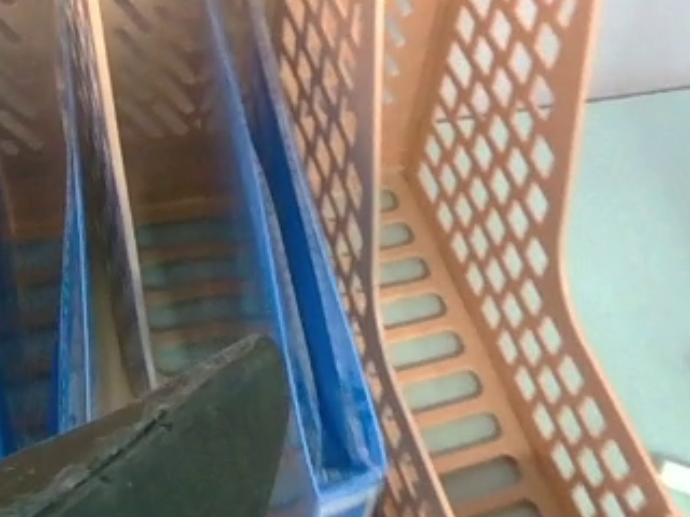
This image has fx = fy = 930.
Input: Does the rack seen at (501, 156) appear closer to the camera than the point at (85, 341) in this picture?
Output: No.
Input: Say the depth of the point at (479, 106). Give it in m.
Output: ~0.417 metres.
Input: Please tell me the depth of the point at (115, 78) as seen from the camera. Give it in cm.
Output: ~41.0 centimetres.
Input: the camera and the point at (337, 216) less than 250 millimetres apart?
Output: No.
